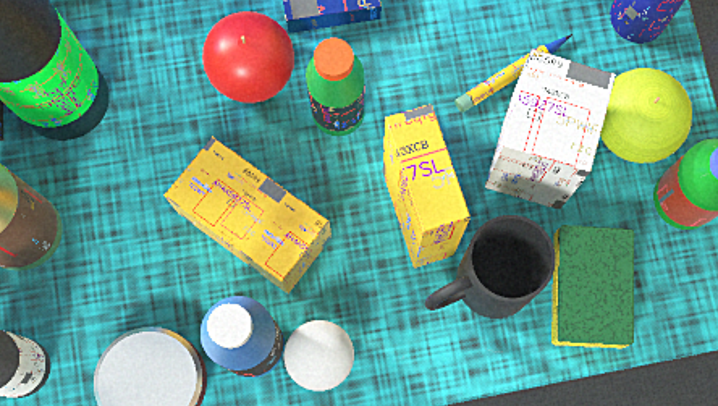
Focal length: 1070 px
Say how far the bottle at (704, 183) is from the box at (422, 185). (in millimeters) Number only. 234
How far from the camera would you say the bottle at (704, 183) is? (in millimeters) Number only. 826
Relative to the camera, is the box at (422, 185) farther off than the spot at (317, 311)? Answer yes or no. no
What's farther from the viewpoint: the spot at (550, 128) or the spot at (94, 160)? spot at (94, 160)
Depth estimate for the spot at (144, 379), please. (in millimeters) Number only. 865
What's the distance from my viewpoint to the spot at (312, 131)? (in millimeters) Number only. 946
How far back from the lens is the spot at (36, 102)? (in millimeters) Number only. 848
depth of the spot at (238, 86)
(in millimeters) Number only. 898
